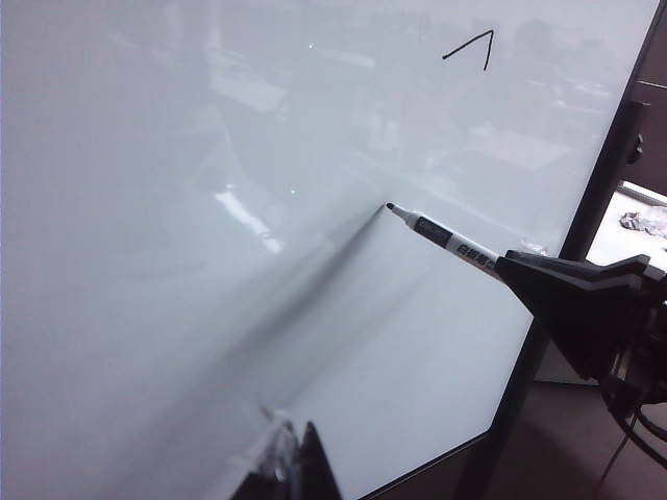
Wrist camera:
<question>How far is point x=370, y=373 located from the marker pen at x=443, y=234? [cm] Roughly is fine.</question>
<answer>19 cm</answer>
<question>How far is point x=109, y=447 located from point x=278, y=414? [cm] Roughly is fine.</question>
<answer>14 cm</answer>
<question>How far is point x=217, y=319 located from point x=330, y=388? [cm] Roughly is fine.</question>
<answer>16 cm</answer>
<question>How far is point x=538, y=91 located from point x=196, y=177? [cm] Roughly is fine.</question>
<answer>31 cm</answer>
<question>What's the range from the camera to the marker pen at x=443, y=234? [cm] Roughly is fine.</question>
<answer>34 cm</answer>
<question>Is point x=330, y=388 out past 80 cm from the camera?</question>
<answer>no</answer>
